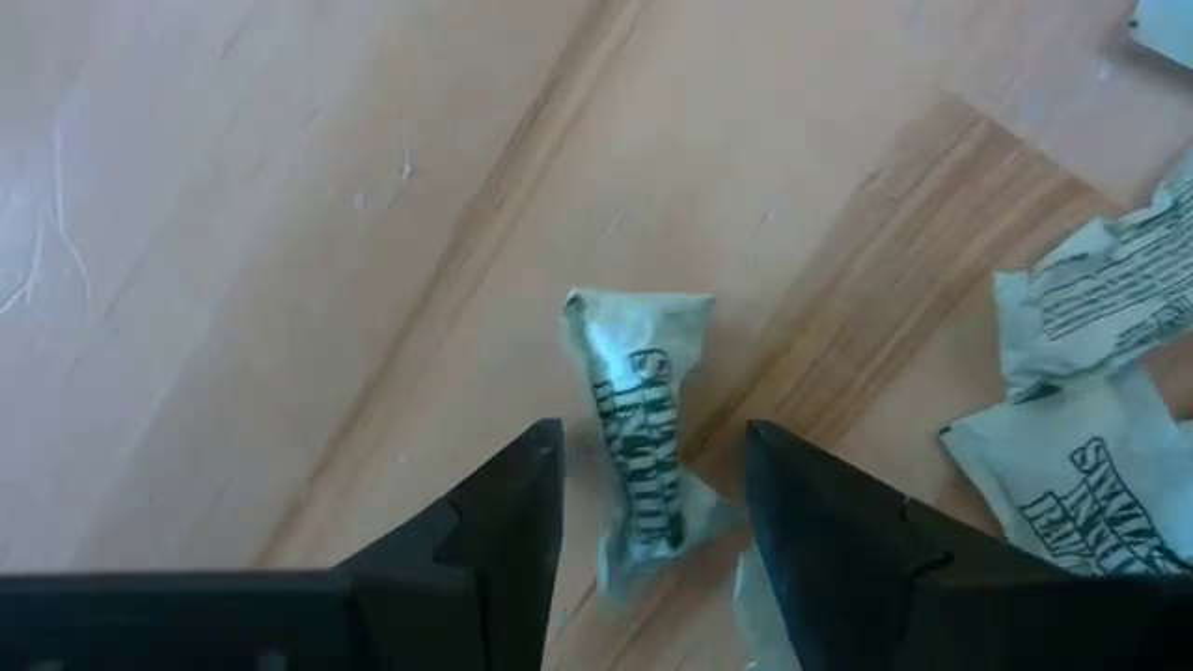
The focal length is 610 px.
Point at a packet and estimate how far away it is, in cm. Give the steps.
Pixel: (630, 332)
Endpoints: (636, 293), (668, 562)
Size in pixels = √((668 − 636)² + (562 − 293)²) = 271 px
Real size ≈ 4.6 cm
Depth = focal length × real size / size in pixels = 610 × 4.6 / 271 = 10.4 cm
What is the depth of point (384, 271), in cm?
10.8
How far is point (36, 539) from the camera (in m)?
0.114
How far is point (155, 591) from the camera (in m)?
0.035
